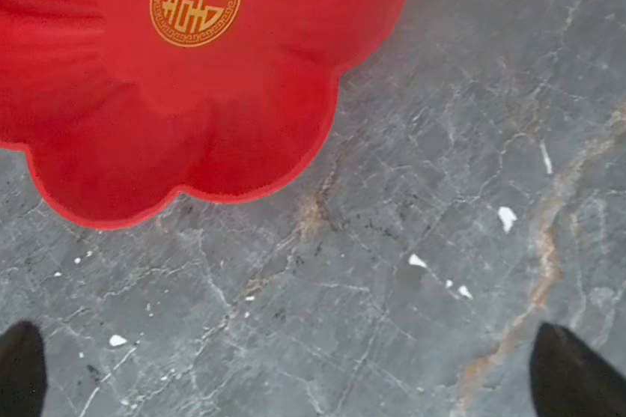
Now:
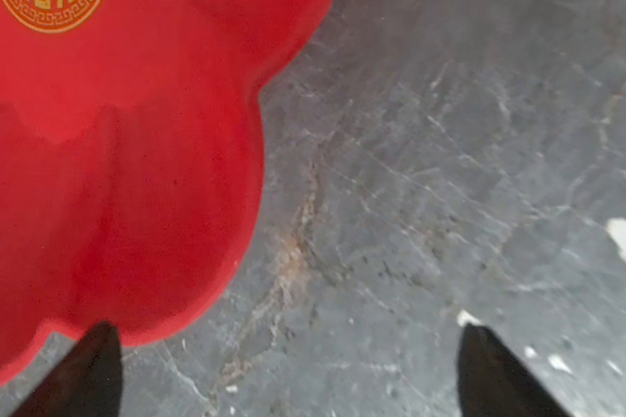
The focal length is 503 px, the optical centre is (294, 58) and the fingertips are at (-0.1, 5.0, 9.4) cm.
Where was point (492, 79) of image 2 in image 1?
[447, 121]
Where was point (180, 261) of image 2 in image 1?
[260, 172]
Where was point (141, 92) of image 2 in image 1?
[235, 92]
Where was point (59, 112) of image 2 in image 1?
[172, 95]
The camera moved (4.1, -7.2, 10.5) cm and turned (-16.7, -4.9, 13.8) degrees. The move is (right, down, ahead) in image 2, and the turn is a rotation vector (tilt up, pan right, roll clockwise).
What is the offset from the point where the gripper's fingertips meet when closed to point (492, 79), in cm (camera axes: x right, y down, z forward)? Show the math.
Same point in image 1: (447, 121)
Lens distortion: small
Without the rotation = (447, 121) rotated by (16.7, 4.9, -13.8) degrees = (491, -72)
Shift in y = -72 − 79 = -151 px
Pixels from centre = -72 − 58 = -130 px
Depth = (focal length × move down − pixels from centre × move ahead) / shift = (503 × (-7.2) − (-130) × 10.5) / (-151) = (-3621.6 − (-1365)) / (-151) = -2256.6 / (-151) = 14.9 cm
Right of the camera = (x − centre x) × depth / focal length = (492 − 294) × 14.9 / 503 = 5.9 cm
Down from the camera = (y − centre y) × depth / focal length = (79 − 58) × 14.9 / 503 = 0.6 cm
Offset = (right, down, depth) − fingertips = (5.9, 0.6, 14.9) − (-0.1, 5.0, 9.4) = (6.0, -4.4, 5.5) cm
Between the fingers? no
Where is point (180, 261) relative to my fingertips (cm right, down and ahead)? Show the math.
Same point in image 1: (260, 172)
Lens distortion: small
Without the rotation = (260, 172) rotated by (16.7, 4.9, -13.8) degrees = (313, 24)
Shift in y = 24 − 261 = -237 px
Pixels from centre = 24 − 58 = -34 px
Depth = (focal length × move down − pixels from centre × move ahead) / shift = (503 × (-7.2) − (-34) × 10.5) / (-237) = (-3621.6 − (-357)) / (-237) = -3264.6 / (-237) = 13.8 cm
Right of the camera ≈ -3.1 cm
Down from the camera ≈ 5.2 cm
Offset = (right, down, depth) − fingertips = (-3.1, 5.2, 13.8) − (-0.1, 5.0, 9.4) = (-3.0, 0.2, 4.4) cm
Between the fingers? no
